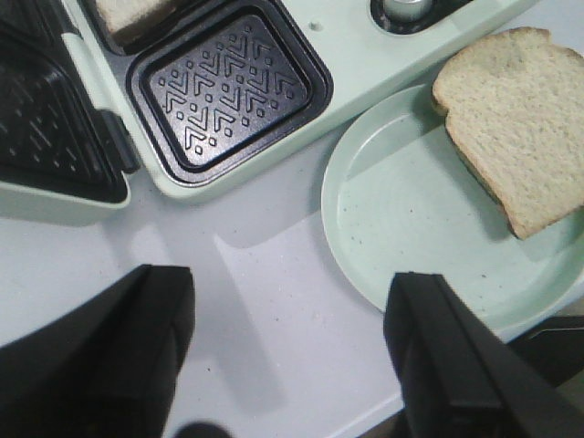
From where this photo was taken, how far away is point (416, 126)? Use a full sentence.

Measured from the camera, point (416, 126) is 355 millimetres away.

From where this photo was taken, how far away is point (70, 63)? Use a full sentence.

Measured from the camera, point (70, 63) is 325 millimetres away.

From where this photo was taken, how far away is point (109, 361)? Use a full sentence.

Measured from the camera, point (109, 361) is 82 millimetres away.

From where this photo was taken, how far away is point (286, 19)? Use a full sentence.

Measured from the camera, point (286, 19) is 332 millimetres away.

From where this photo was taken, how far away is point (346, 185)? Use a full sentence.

Measured from the camera, point (346, 185) is 352 millimetres away.

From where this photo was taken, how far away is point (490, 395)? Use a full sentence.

Measured from the camera, point (490, 395) is 74 millimetres away.

